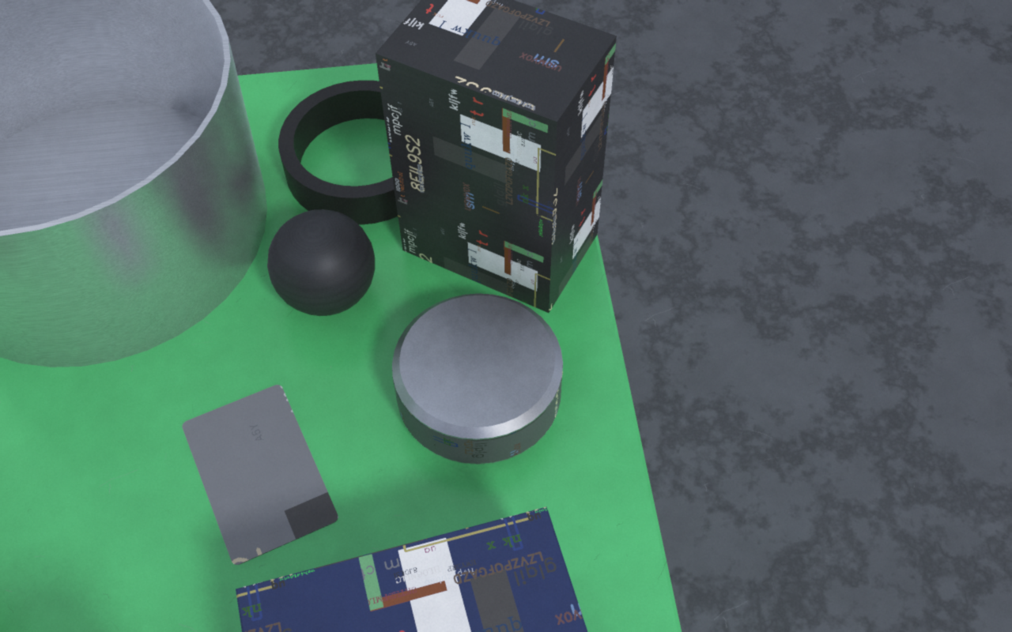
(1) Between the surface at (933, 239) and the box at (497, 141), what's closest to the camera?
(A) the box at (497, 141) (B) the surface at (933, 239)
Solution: A
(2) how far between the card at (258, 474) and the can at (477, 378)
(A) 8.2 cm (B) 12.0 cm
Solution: B
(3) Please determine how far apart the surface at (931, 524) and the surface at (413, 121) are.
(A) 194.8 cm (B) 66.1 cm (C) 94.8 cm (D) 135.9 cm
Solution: C
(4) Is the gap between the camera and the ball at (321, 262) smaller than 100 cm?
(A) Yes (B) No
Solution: A
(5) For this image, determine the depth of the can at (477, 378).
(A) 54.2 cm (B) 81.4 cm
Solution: A
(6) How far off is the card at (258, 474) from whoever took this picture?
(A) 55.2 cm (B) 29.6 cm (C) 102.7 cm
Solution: A
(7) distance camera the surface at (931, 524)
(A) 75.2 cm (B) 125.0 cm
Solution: B
